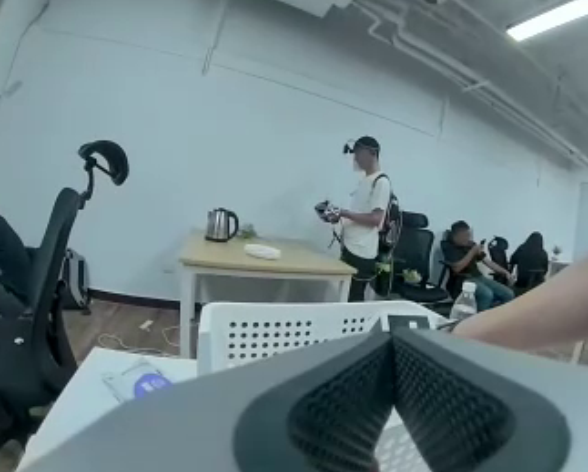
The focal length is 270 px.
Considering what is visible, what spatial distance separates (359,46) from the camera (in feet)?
8.161

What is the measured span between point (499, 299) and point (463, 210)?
53.12 inches

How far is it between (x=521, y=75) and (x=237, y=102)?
3.944 metres

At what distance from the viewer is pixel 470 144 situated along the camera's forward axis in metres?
2.965

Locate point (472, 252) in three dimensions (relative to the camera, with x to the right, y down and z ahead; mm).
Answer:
(1832, 228, 2483)

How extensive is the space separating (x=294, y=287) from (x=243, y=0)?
9.253 ft

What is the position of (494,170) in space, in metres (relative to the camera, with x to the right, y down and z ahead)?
(2.810, -0.898, 3.128)

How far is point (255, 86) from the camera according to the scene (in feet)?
7.892

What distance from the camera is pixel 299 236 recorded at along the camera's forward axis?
2.744 meters

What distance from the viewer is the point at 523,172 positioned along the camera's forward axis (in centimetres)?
327.8

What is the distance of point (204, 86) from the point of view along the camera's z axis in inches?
91.39

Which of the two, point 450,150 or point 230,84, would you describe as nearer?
point 230,84

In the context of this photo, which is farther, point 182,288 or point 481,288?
point 481,288

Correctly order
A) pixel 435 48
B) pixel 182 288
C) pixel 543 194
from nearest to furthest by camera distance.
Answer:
pixel 182 288 < pixel 435 48 < pixel 543 194

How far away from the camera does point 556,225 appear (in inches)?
145.94

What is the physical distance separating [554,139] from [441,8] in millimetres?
2945

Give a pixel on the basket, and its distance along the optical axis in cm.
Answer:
[286,328], 43.5 cm

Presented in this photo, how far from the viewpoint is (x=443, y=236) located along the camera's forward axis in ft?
10.134
